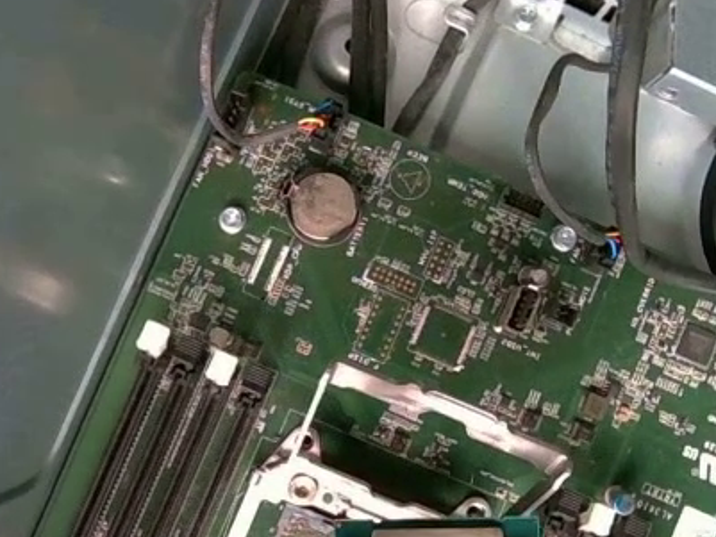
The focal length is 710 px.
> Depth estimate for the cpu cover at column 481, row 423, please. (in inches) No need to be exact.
8 in.
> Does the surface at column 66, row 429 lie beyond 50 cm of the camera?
No.
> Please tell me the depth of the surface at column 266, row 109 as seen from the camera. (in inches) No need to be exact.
9 in.
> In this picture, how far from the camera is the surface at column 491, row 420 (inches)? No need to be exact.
8 in.
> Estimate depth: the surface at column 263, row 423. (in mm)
209 mm.
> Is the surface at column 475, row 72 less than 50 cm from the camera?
Yes.
